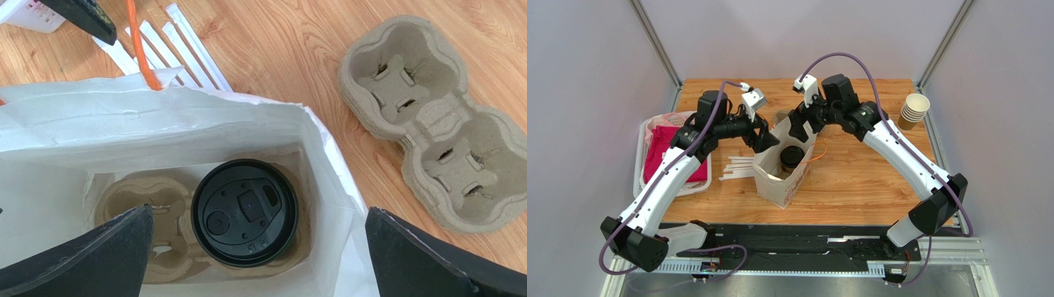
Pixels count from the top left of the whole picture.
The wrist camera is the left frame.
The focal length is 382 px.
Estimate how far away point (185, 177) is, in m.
0.385
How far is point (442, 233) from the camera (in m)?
0.402
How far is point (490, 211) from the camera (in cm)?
34.0
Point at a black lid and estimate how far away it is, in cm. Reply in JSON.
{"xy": [244, 213], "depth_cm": 30.3}
